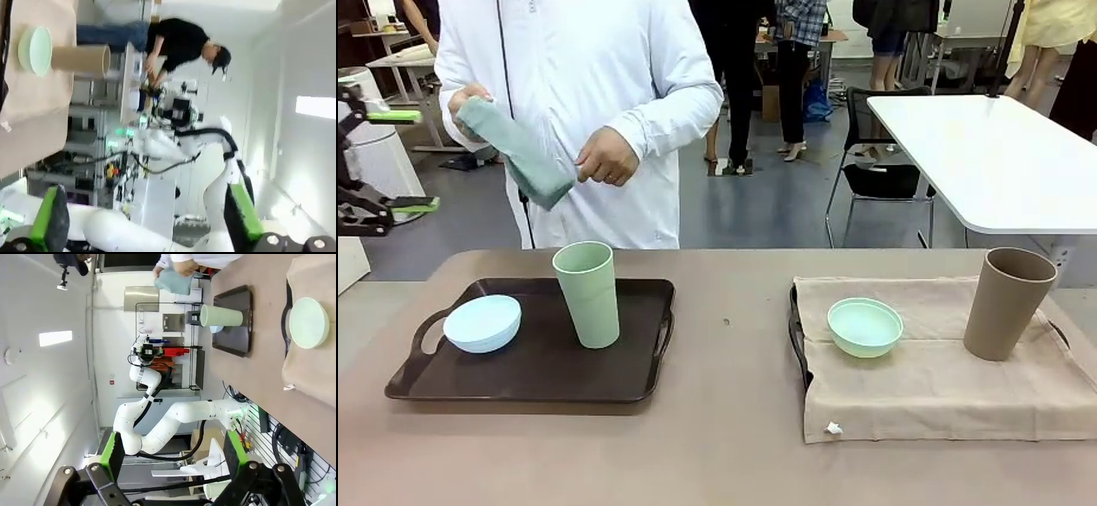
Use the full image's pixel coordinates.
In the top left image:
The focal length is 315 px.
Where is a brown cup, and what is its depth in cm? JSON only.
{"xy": [81, 58], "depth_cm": 82.6}
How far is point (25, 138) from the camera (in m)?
0.726
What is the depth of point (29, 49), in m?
0.614
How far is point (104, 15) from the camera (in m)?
4.070
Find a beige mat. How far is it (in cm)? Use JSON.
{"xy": [29, 96], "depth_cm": 71.5}
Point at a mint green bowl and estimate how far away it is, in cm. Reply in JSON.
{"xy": [34, 50], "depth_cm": 63.6}
